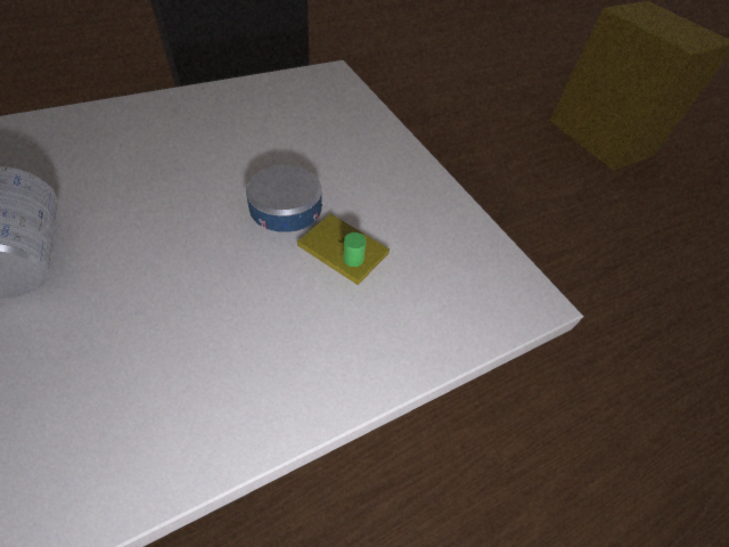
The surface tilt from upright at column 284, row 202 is 90 deg.
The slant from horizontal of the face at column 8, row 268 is 90 deg.
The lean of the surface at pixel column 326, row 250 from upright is 89 deg.
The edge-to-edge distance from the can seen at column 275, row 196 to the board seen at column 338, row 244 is 0.7 cm.
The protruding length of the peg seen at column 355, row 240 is 2.9 cm.
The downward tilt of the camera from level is 52 deg.
